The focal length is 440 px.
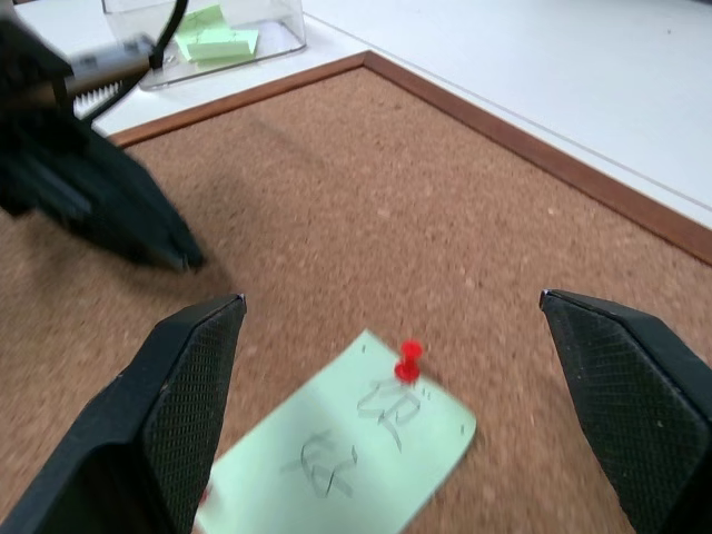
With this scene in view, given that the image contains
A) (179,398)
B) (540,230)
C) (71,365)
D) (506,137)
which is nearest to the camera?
(179,398)

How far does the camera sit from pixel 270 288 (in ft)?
0.570

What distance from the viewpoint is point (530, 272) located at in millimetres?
169

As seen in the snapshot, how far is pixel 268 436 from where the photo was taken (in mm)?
132

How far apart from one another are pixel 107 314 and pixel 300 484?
105 mm

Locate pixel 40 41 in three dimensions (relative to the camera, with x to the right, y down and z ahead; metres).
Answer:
(-0.103, -0.075, 0.142)

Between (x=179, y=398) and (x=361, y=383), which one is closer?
(x=179, y=398)

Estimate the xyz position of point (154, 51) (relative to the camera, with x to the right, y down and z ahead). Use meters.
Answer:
(-0.082, -0.091, 0.181)

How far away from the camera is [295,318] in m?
0.163

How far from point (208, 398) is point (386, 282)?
103 millimetres

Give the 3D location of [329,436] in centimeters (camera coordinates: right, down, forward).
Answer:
(-0.6, 5.2, 13.1)

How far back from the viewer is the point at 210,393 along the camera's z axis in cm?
7.9

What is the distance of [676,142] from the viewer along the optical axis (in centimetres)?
24.3

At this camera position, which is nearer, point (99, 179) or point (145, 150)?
point (99, 179)

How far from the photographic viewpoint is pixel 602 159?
231mm

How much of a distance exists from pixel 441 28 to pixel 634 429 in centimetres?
39.5

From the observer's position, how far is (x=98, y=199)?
136mm

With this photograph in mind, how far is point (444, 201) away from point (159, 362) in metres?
0.160

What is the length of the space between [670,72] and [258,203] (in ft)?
0.987

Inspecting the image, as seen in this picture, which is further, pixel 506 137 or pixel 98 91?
pixel 506 137

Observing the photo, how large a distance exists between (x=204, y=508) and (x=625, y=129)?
0.941ft

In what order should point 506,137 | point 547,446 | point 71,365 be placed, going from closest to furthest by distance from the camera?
point 547,446 < point 71,365 < point 506,137

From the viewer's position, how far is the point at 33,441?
137mm
